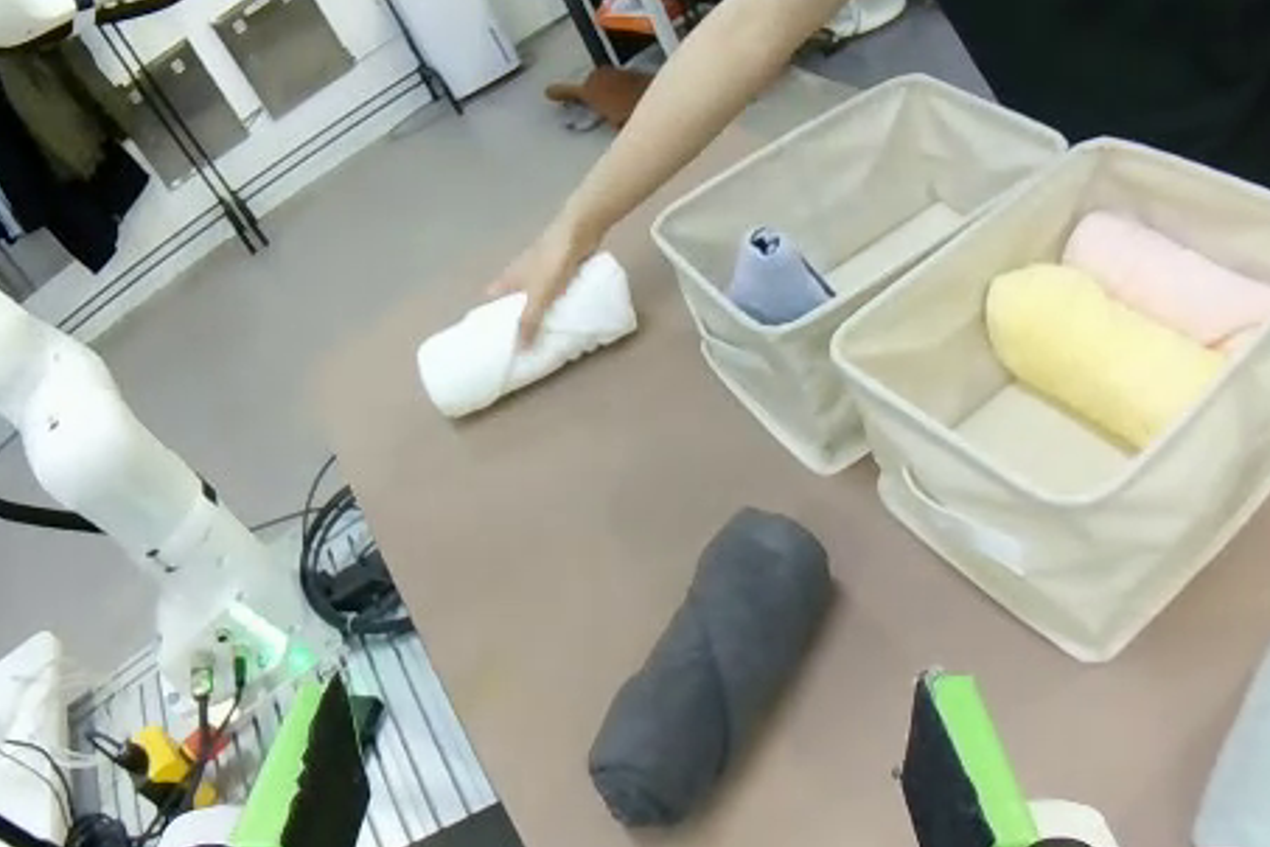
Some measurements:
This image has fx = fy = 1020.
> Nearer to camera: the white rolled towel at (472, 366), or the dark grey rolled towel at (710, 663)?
The dark grey rolled towel
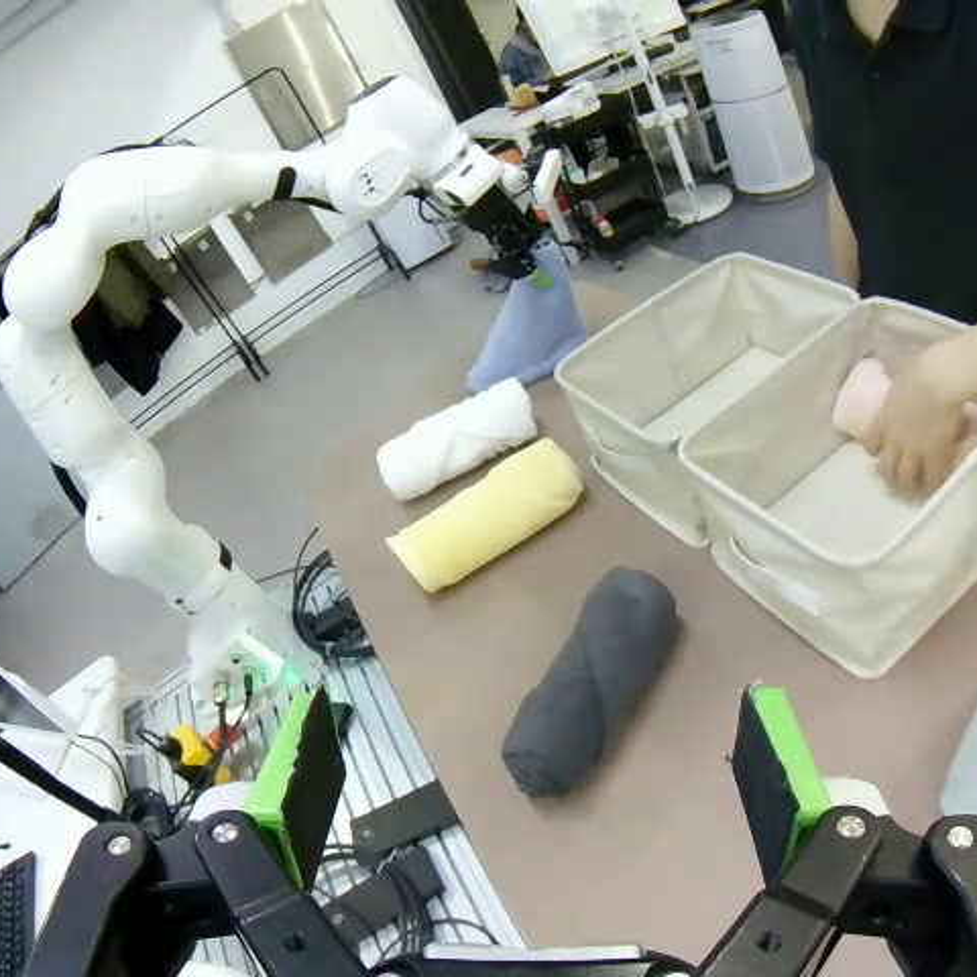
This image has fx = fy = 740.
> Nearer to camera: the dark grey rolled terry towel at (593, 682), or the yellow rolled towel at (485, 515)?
The dark grey rolled terry towel
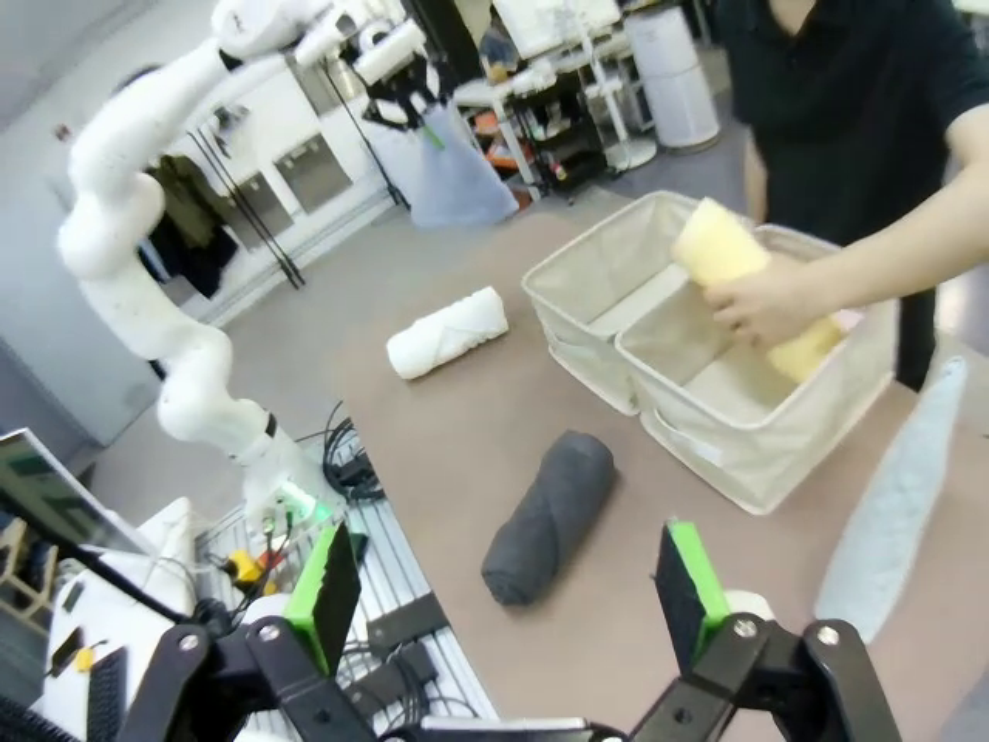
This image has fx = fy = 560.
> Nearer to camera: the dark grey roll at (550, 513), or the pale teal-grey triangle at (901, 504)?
The pale teal-grey triangle
